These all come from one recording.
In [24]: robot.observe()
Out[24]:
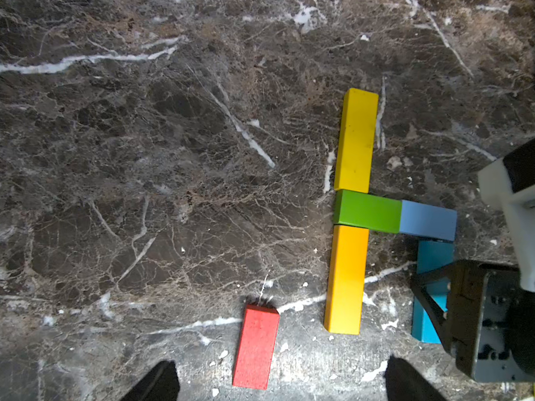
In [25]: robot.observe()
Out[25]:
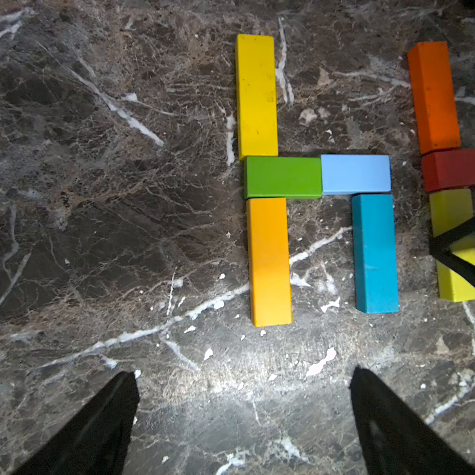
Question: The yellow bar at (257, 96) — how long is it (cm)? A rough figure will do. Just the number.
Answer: 9

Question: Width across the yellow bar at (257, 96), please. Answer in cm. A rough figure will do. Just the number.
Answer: 3

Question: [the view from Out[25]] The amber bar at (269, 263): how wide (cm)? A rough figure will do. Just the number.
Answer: 3

